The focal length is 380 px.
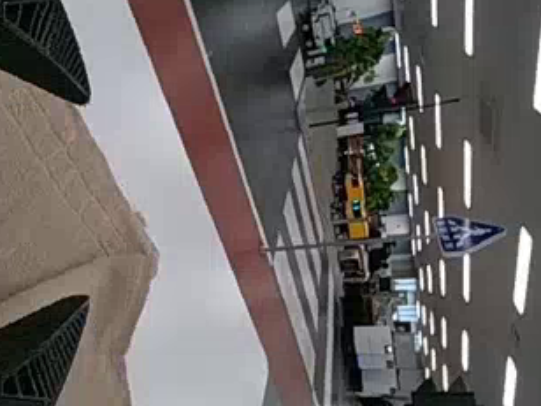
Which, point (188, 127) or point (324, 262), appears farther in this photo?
point (324, 262)

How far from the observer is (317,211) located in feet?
24.207

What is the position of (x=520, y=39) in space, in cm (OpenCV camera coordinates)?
(259.9, -170.8, 413.1)

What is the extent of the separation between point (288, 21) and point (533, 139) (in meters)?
4.864

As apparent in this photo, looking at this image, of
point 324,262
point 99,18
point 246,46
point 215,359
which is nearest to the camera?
point 99,18

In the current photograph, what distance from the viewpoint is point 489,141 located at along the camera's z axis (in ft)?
18.088

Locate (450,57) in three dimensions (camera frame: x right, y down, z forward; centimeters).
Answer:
(323.2, -263.8, 706.8)

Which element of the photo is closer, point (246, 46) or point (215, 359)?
point (215, 359)

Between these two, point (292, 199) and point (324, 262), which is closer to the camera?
point (292, 199)

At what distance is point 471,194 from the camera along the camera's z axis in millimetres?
6822

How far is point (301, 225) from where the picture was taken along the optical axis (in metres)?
5.831

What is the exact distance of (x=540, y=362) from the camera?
4.649 meters

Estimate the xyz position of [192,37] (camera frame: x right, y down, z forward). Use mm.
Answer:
(-568, -1194, 2691)

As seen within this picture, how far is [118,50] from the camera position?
44.0 cm

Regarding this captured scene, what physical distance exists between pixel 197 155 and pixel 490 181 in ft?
15.838

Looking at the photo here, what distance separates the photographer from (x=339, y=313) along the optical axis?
8780 mm

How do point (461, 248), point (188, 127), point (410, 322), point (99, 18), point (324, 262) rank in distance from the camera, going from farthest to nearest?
point (410, 322) > point (324, 262) > point (461, 248) > point (188, 127) > point (99, 18)

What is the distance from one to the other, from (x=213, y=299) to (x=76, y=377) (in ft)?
1.001

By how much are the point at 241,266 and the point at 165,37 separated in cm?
177.4

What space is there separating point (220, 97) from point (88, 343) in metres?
2.973

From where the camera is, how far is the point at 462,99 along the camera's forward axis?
658.9cm

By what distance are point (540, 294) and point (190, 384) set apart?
5.008 metres

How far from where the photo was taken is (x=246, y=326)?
745 millimetres
